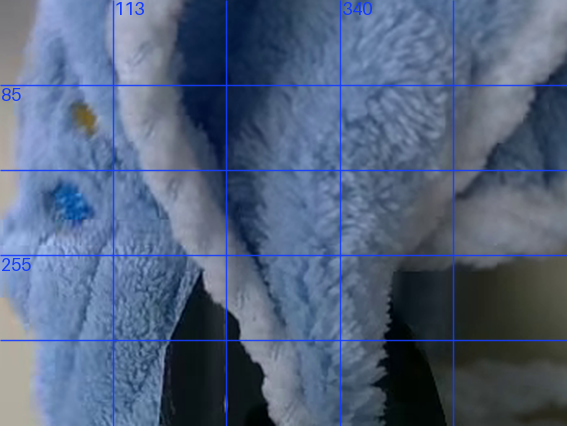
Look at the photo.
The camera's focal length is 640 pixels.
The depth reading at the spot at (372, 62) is 8.7 centimetres.
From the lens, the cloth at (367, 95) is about 8.7 centimetres away.
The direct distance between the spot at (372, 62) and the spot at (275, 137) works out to 1.7 centimetres.
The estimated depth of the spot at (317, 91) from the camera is 9.1 centimetres.
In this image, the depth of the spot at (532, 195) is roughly 10.5 centimetres.
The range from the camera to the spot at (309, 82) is 9.2 centimetres.
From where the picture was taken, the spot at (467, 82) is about 8.8 centimetres away.
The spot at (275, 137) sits 9.4 centimetres from the camera.
